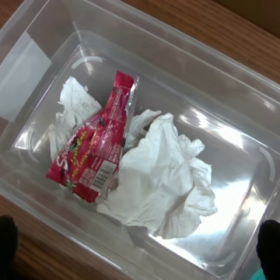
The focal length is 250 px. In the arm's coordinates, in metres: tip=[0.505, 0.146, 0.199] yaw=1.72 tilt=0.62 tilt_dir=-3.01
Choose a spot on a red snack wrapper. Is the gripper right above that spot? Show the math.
Red snack wrapper: pixel (95, 144)
Going straight down, the gripper lands at: (134, 200)
Gap right in the image ≈ -0.043 m
Gap up in the image ≈ 0.058 m
Image right, in the arm's axes = (cos(yaw), sin(yaw)) = (cos(1.72), sin(1.72)) = (-0.149, 0.989)
Image up, in the arm's axes = (-sin(yaw), cos(yaw)) = (-0.989, -0.149)
Move = gap right · image right + gap up · image up = -0.043 · (-0.149, 0.989) + 0.058 · (-0.989, -0.149) = (-0.051, -0.051) m
Goal = tip + move = (0.505, 0.146) + (-0.051, -0.051) = (0.454, 0.095) m
Distance to move = √((-0.051)² + (-0.051)²) = 0.072 m
Lined up (within 0.02 m)? 0.072 ≥ 0.02, so no
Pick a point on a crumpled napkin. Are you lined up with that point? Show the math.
Crumpled napkin: pixel (161, 179)
Going straight down, the gripper lands at: (134, 200)
Gap right in the image ≈ 0.028 m
Gap up in the image ≈ 0.022 m
Image right, in the arm's axes = (cos(yaw), sin(yaw)) = (cos(1.72), sin(1.72)) = (-0.149, 0.989)
Image up, in the arm's axes = (-sin(yaw), cos(yaw)) = (-0.989, -0.149)
Move = gap right · image right + gap up · image up = 0.028 · (-0.149, 0.989) + 0.022 · (-0.989, -0.149) = (-0.026, 0.024) m
Goal = tip + move = (0.505, 0.146) + (-0.026, 0.024) = (0.479, 0.170) m
Distance to move = √((-0.026)² + 0.024²) = 0.035 m
Lined up (within 0.02 m)? 0.035 ≥ 0.02, so no
